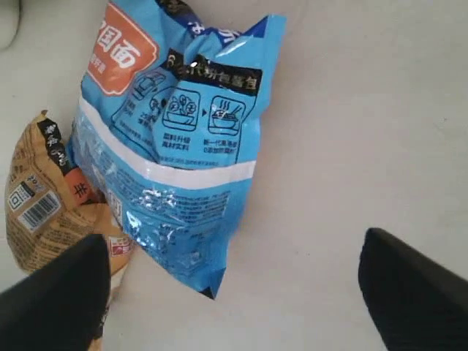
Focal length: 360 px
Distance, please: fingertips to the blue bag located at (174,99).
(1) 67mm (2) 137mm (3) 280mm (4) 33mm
1
